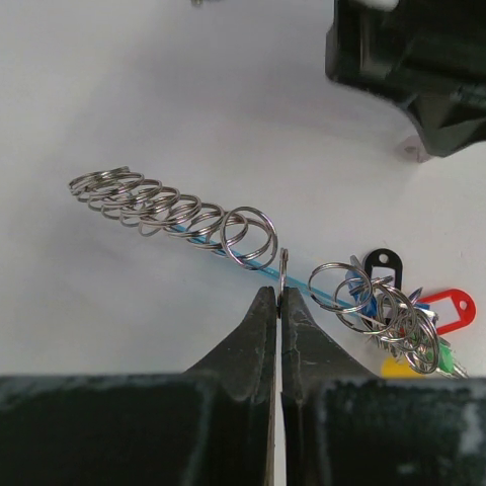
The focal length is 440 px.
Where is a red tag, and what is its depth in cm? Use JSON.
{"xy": [451, 301], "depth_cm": 24.9}
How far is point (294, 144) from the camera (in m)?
0.29
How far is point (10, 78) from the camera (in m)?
0.33
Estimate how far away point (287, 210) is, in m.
0.28
